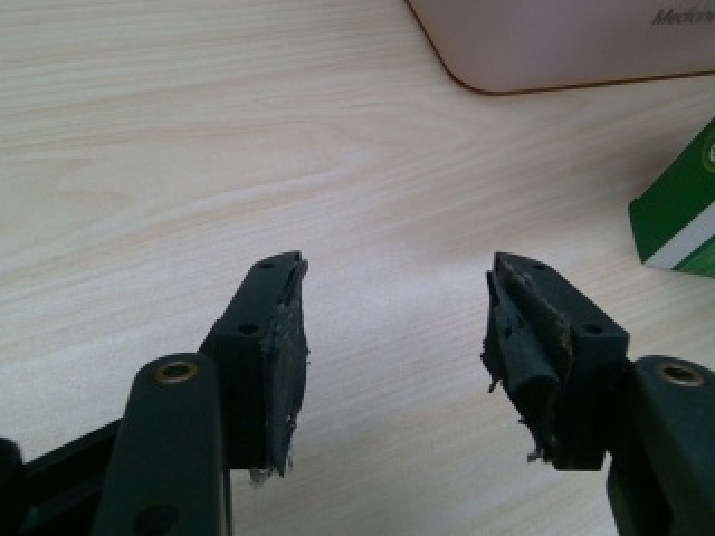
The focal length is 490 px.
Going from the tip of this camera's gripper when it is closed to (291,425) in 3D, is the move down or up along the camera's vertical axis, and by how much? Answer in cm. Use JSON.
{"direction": "down", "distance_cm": 2.3}

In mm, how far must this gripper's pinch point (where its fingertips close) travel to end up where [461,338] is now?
47

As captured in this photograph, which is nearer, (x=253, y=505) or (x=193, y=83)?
(x=253, y=505)

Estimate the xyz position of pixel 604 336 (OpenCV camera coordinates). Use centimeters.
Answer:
(3.7, 1.0, 7.3)

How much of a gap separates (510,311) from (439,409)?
0.185ft

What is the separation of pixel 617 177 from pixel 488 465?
0.435ft

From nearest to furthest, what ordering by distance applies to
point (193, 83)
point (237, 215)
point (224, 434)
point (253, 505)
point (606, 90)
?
point (224, 434) → point (253, 505) → point (237, 215) → point (193, 83) → point (606, 90)

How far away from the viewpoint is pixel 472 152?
0.195 m

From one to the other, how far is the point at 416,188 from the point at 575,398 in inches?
4.67

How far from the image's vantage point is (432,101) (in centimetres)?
21.0

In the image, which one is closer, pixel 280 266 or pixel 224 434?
pixel 224 434

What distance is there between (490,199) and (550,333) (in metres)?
0.111

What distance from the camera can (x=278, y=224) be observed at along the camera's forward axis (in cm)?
16.7

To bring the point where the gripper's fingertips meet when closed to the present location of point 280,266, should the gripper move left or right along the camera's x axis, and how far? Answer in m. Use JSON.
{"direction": "left", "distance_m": 0.025}

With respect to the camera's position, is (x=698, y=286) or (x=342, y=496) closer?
(x=342, y=496)

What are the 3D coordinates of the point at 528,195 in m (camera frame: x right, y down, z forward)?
(0.066, -0.028, 0.187)

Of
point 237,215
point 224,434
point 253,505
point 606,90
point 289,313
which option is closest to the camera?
point 224,434

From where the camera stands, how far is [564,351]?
7.6cm

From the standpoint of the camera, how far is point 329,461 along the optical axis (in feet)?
0.423

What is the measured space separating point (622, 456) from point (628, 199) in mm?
149

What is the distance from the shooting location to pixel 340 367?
0.143 m

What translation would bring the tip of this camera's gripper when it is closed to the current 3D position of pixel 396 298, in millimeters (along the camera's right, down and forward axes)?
(3, 2, 43)

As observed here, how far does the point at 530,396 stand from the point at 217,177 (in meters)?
0.134

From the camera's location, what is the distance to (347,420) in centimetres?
13.5

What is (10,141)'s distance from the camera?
0.570ft

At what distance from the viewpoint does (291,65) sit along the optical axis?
0.212 meters

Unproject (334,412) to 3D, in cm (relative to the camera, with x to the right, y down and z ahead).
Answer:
(-0.7, 4.0, 13.6)
